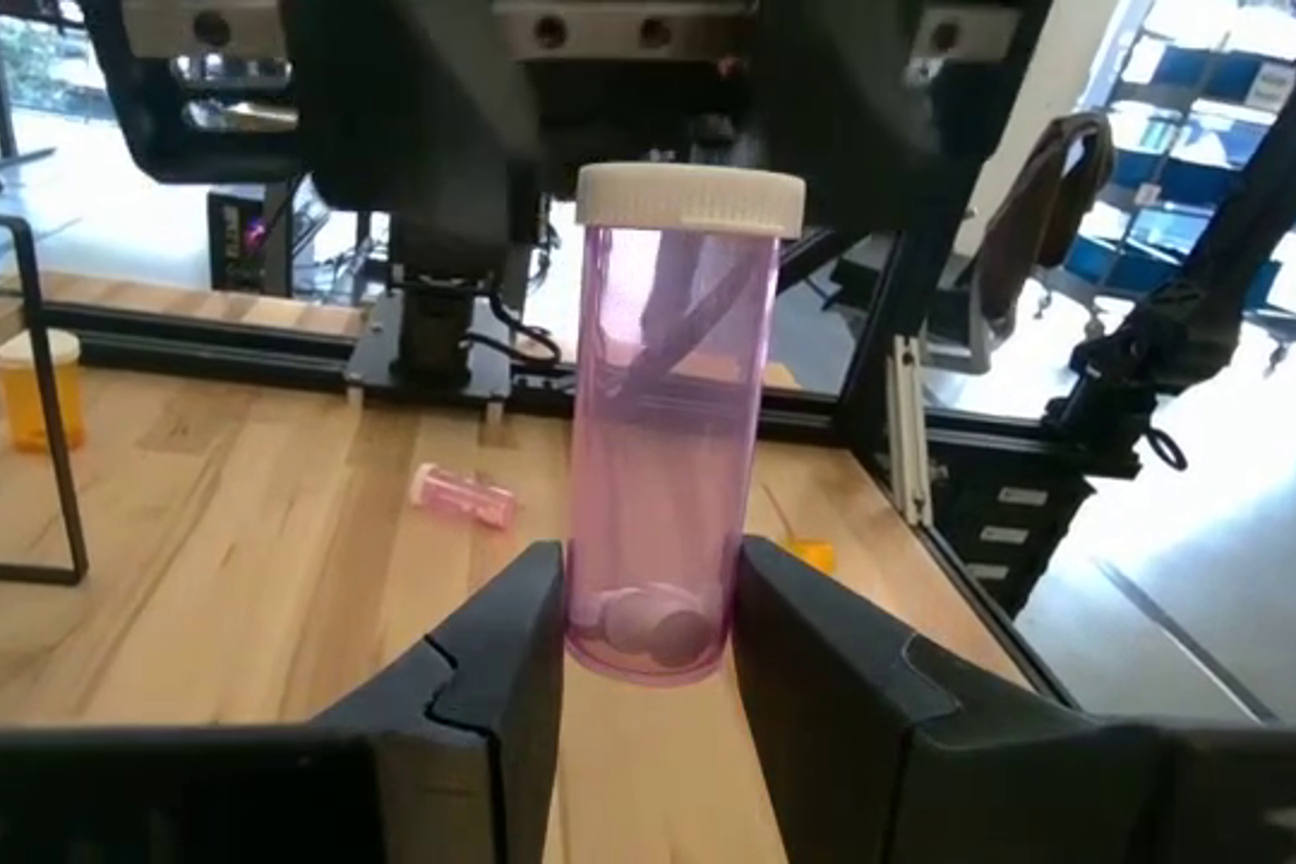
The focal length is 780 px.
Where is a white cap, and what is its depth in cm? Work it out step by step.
Location: (692, 200)
Endpoints: (580, 191), (802, 205)
Size in pixels = sqrt((802 - 580)^2 + (205 - 191)^2) = 222 px
Physical size: about 2.4 cm
Distance = focal length * physical size / size in pixels = 780 * 2.4 / 222 = 8.4 cm
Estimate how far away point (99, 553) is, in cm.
40.6
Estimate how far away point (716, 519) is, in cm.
9.5
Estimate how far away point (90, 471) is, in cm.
46.6
